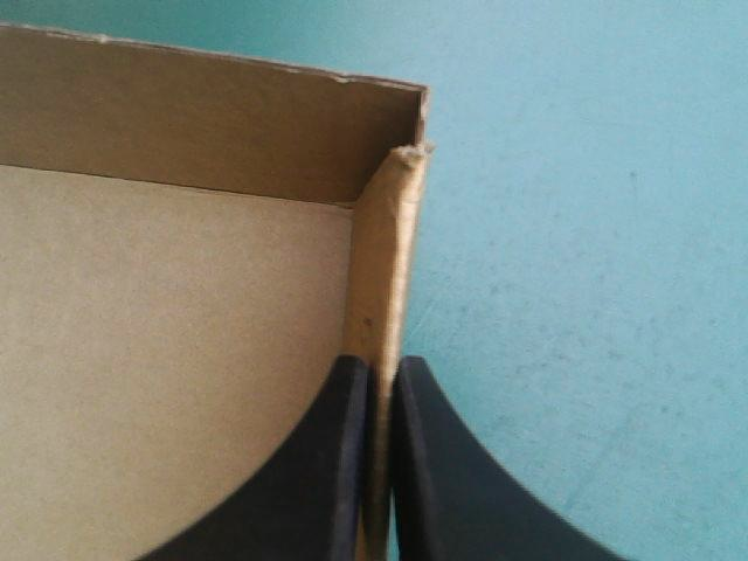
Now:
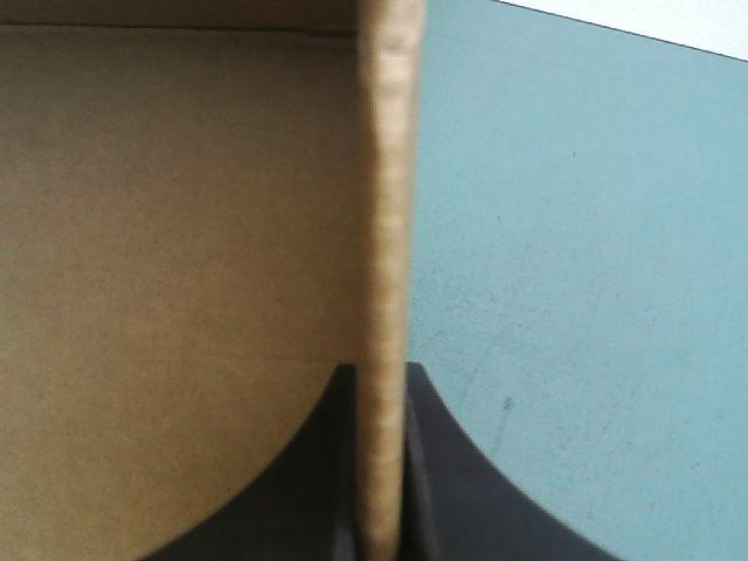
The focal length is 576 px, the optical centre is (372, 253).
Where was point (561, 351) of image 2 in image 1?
out of view
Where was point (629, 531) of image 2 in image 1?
out of view
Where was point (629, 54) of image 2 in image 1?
out of view
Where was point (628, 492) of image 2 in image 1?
out of view
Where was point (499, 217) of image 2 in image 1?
[681, 120]
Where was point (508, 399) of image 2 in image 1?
[664, 544]
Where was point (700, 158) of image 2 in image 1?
out of view
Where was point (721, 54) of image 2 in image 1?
out of view
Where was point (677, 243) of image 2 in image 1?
out of view
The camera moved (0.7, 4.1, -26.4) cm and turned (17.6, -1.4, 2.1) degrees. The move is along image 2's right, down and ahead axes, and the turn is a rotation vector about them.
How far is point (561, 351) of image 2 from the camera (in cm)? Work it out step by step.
Same point in image 1: out of view, so can't triangulate
Estimated depth ~ 42.7 cm
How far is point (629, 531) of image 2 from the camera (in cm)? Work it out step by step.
Same point in image 1: out of view, so can't triangulate
Estimated depth ~ 38.6 cm
